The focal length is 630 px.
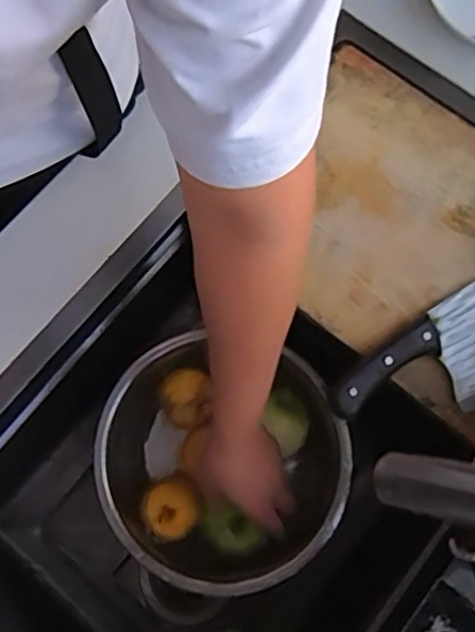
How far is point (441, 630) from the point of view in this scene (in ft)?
1.678

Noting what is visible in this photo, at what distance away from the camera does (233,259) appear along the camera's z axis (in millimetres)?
376

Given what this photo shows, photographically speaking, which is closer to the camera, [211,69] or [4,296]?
[211,69]

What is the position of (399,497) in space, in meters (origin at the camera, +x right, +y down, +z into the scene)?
(0.066, 0.074, 0.271)

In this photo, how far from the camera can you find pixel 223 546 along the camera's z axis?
2.172 ft

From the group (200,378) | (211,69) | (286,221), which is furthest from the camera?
(200,378)

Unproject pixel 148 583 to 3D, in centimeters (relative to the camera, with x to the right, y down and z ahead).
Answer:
(-10.2, 29.9, 73.2)

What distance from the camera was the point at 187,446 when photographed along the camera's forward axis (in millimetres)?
679

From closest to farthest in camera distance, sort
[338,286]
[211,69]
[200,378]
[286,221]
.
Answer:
[211,69] < [286,221] < [338,286] < [200,378]

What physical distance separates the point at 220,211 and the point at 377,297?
257 millimetres

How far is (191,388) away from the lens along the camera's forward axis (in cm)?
67.7

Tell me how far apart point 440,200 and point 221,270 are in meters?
0.299

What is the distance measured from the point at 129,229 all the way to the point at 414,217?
0.278m

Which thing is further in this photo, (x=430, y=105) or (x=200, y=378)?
(x=200, y=378)

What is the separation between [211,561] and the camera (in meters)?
0.650

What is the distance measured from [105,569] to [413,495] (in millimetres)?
544

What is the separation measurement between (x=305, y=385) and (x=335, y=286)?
15.5 centimetres

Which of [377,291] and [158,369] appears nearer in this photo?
[377,291]

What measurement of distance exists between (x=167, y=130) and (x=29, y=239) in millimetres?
350

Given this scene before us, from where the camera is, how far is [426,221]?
0.591 metres

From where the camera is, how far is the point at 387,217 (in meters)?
0.590

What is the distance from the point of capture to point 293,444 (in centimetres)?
67.9

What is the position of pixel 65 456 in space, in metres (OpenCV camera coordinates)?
(-0.200, 0.160, 0.732)
